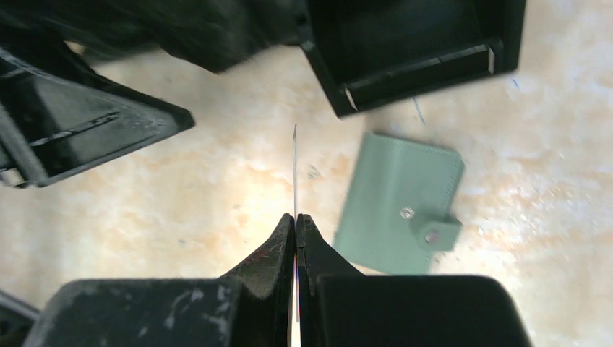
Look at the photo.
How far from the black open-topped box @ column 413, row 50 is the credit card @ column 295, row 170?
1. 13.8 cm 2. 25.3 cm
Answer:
1
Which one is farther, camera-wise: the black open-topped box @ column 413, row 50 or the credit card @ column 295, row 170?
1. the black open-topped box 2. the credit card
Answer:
2
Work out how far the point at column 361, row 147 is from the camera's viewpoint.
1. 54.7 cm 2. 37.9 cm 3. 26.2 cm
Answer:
3
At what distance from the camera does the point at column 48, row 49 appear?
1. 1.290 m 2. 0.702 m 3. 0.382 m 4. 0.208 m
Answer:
4
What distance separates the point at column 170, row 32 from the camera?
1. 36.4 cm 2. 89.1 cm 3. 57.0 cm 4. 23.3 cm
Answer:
4
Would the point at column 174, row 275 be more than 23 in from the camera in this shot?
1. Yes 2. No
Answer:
2
